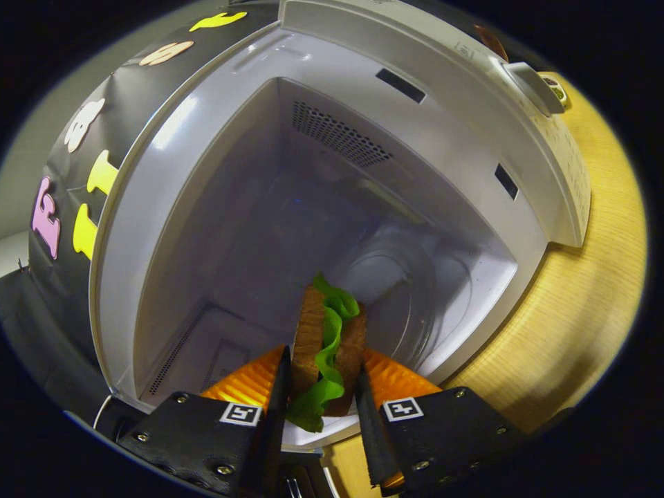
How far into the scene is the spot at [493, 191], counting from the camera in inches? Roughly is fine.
About 3 inches.
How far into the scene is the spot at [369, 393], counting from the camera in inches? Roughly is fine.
About 3 inches.
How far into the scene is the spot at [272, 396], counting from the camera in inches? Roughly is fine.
About 3 inches.
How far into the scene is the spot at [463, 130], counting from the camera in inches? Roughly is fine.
About 3 inches.
